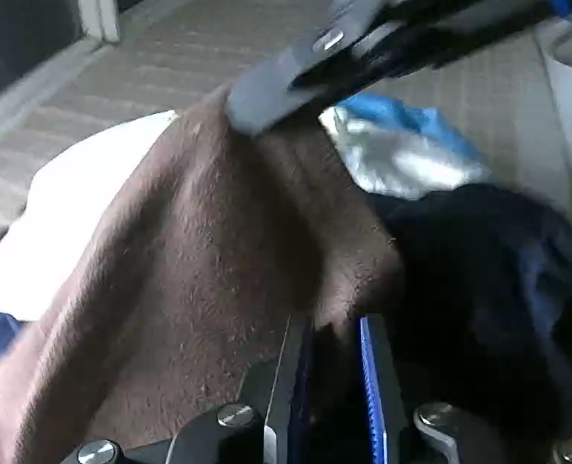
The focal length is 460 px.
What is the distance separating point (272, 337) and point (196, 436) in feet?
0.191

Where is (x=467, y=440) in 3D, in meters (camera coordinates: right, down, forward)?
(0.030, 0.037, 0.068)

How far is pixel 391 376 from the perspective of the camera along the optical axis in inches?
3.57

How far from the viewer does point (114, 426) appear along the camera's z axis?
0.129 m

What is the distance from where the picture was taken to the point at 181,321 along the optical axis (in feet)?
0.439

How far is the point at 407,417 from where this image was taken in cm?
7.9

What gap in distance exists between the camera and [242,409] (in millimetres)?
82

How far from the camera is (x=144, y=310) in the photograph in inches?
5.37

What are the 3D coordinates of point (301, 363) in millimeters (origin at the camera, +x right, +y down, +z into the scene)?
(3, 30, 100)

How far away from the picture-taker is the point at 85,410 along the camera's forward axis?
0.130m

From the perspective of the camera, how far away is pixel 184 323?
13.4cm

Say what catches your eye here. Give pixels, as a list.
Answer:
- brown garment (168, 268)
- dark garment (494, 283)
